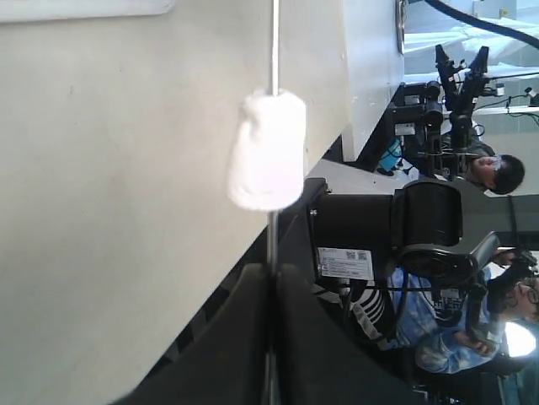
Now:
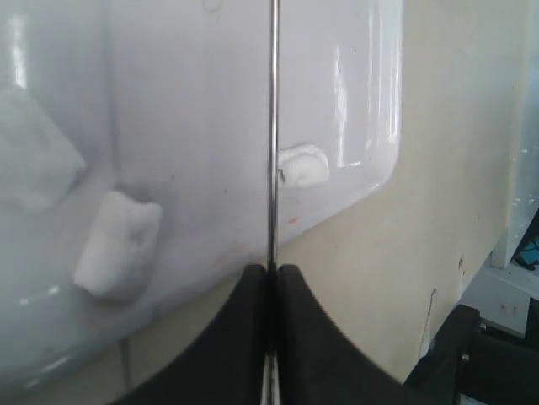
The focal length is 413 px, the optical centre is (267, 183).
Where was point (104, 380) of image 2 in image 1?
out of view
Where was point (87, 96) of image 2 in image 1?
out of view
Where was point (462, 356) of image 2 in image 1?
[310, 212]
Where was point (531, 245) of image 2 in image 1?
[386, 153]
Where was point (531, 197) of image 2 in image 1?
[372, 101]
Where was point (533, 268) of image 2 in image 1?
[392, 174]
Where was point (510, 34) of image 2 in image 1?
out of view
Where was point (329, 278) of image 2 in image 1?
[121, 102]
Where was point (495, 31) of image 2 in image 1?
out of view
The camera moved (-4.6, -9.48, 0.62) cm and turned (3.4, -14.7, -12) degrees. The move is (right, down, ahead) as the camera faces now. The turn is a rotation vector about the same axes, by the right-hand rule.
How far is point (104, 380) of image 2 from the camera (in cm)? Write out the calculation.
Same point in image 1: out of view, so can't triangulate
Depth ≈ 12.9 cm
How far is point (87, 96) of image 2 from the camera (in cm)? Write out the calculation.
Same point in image 1: out of view, so can't triangulate
Depth ≈ 11.3 cm
